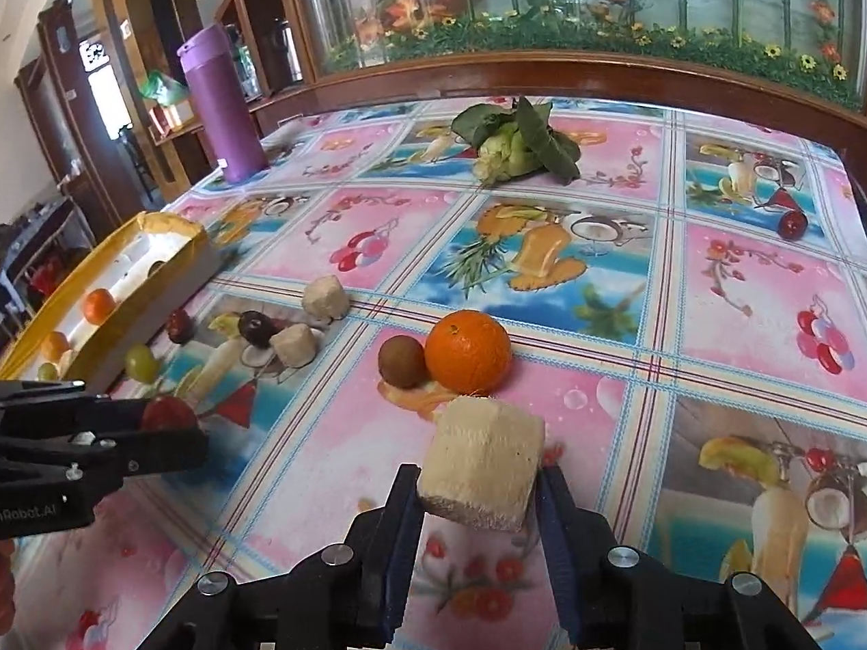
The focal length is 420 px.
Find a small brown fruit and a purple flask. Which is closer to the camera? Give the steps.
Small brown fruit: pixel (400, 353), depth ~ 17.3 cm
Purple flask: pixel (218, 100), depth ~ 36.1 cm
Compare the depths: 17.3 < 36.1
Closer to the camera: small brown fruit
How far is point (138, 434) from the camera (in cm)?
12.4
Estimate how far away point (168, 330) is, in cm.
22.7
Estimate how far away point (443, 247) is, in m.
0.254
